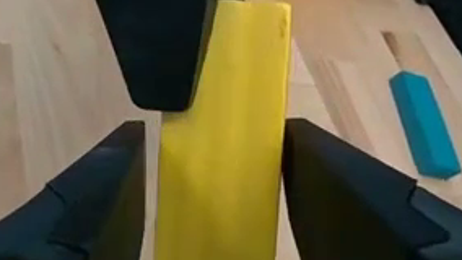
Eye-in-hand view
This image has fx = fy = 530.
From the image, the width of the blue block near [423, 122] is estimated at 3 cm.
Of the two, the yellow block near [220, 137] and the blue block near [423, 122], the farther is the blue block.
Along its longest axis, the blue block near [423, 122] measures 7 cm.
